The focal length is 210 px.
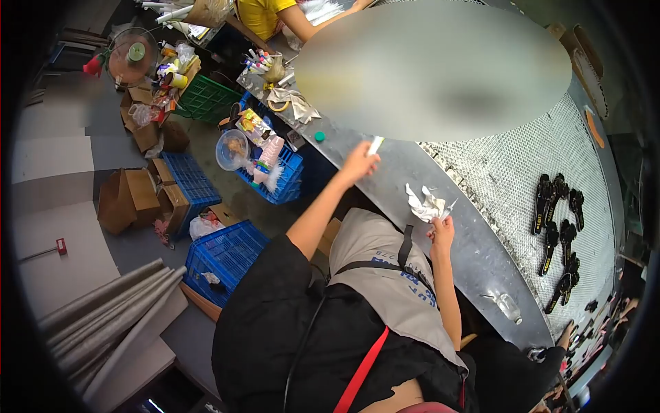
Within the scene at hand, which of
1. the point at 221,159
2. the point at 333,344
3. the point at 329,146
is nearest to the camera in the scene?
the point at 333,344

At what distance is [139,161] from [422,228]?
2.254 meters

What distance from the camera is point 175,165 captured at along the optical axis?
1.485 m

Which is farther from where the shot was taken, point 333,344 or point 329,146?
point 329,146

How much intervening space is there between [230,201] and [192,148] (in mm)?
798

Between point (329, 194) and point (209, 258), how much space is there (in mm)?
989

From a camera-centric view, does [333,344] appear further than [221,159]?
No

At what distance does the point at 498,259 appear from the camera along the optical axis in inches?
23.53

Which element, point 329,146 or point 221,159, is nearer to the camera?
point 329,146

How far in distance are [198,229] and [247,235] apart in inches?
16.33

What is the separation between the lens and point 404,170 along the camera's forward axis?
651 mm

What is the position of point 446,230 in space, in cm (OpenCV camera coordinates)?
(31.5, 9.3, 52.6)

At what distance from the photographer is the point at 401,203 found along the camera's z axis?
0.668m

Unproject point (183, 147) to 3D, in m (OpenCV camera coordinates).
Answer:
(-1.613, -0.538, 1.797)

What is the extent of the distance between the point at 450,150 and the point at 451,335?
566 mm

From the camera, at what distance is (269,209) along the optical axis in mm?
1682

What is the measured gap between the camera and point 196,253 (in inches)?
40.68

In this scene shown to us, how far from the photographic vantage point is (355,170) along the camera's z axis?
0.533 meters

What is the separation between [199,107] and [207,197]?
0.779 metres

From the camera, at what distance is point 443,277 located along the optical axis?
0.470 metres

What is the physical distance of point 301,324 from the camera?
0.193 m

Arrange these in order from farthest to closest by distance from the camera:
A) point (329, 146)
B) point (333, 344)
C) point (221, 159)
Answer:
1. point (221, 159)
2. point (329, 146)
3. point (333, 344)

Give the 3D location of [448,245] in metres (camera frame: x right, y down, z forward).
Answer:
(0.318, 0.134, 0.517)
